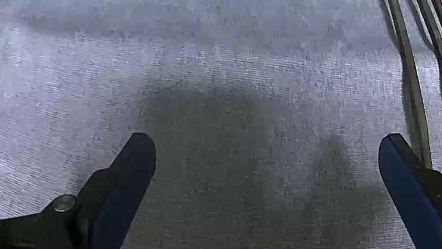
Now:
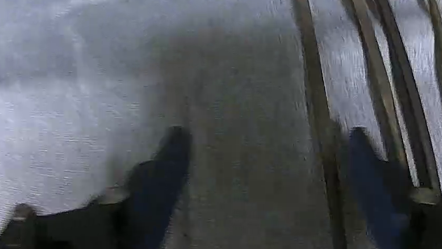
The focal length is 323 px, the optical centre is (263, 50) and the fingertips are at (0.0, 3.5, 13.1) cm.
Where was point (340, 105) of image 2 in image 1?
[425, 103]
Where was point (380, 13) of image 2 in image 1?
out of view
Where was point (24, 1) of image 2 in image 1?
out of view
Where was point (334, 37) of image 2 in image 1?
[420, 55]
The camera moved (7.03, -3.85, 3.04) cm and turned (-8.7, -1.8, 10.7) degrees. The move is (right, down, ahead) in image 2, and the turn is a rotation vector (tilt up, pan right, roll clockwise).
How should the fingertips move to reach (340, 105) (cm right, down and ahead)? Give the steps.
In image 1: (425, 103)
Lens distortion: too large to triangulate
Depth ≈ 14.6 cm
Right of the camera = (x - centre x) × depth / focal length = (340 - 263) × 14.6 / 323 = 3.5 cm
Down from the camera = (y - centre y) × depth / focal length = (105 - 50) × 14.6 / 323 = 2.5 cm
Offset = (right, down, depth) - fingertips = (3.5, 2.5, 14.6) - (0.0, 3.5, 13.1) = (3.5, -1.0, 1.5) cm
Between the fingers? no
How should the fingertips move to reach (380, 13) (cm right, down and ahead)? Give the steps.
In image 1: out of view, so can't triangulate
Depth ≈ 17.0 cm
Right of the camera ≈ 6.5 cm
Down from the camera ≈ -2.0 cm
Offset = (right, down, depth) - fingertips = (6.5, -2.0, 17.0) - (0.0, 3.5, 13.1) = (6.5, -5.5, 3.9) cm
Between the fingers? no
